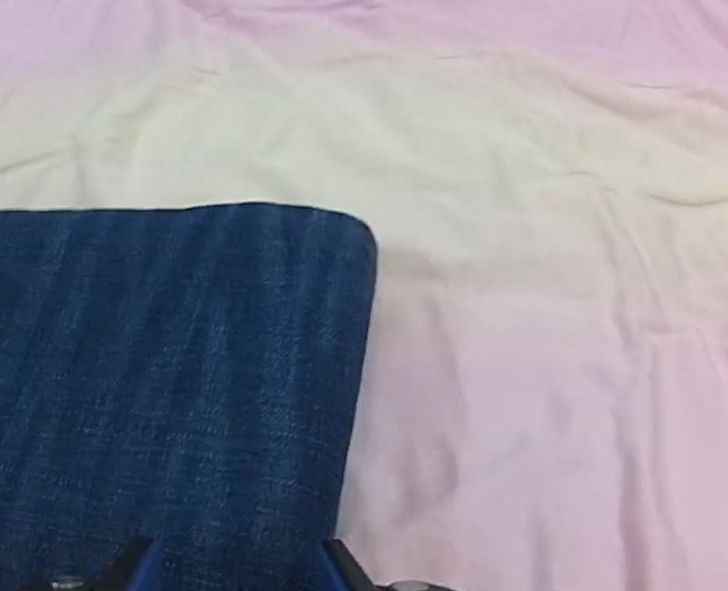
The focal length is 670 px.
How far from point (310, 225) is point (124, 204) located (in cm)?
10.0

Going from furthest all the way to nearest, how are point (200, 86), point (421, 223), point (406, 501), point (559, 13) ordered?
point (559, 13) → point (200, 86) → point (421, 223) → point (406, 501)

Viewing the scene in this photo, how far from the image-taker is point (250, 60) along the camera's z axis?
1.386 ft

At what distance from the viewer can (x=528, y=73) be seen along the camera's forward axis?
0.421m

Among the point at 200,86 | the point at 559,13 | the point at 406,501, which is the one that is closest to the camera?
the point at 406,501

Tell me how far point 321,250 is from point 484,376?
0.283 feet

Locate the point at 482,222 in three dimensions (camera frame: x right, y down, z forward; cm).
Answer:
(5.8, -3.7, 32.4)

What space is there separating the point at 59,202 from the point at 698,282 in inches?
13.00

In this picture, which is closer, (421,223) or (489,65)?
(421,223)

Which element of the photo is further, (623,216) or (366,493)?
(623,216)

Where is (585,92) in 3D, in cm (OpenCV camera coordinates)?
(14.9, -13.6, 41.4)

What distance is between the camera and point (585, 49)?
0.446 m

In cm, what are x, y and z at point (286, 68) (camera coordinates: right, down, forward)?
(-4.5, -14.8, 41.4)

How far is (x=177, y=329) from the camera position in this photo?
25.6cm

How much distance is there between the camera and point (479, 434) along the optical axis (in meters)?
0.242

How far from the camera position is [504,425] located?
24.5 centimetres

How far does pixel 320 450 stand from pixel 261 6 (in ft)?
1.246

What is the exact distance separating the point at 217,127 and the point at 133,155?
5.0 centimetres

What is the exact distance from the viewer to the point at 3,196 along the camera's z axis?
33.0cm

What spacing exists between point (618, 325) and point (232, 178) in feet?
0.659

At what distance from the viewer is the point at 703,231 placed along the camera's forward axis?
338mm

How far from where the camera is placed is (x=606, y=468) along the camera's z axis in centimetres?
23.4
